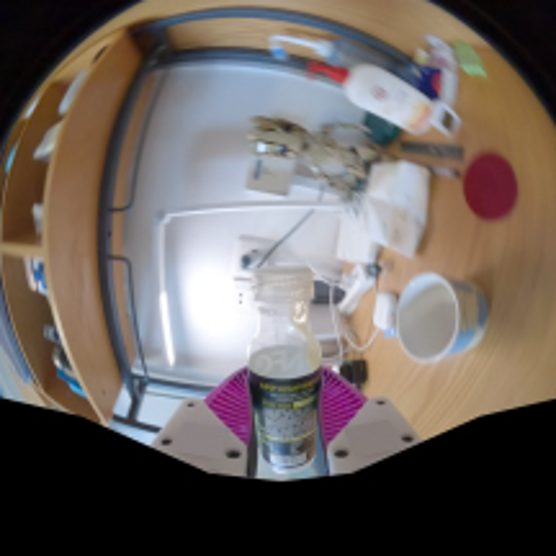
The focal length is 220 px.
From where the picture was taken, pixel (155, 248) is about 14.3in away.
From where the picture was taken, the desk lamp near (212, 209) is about 14.4in away.
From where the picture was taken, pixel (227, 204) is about 14.5in away.
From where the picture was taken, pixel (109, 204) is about 11.4in away.
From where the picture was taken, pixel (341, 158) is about 12.6in away.
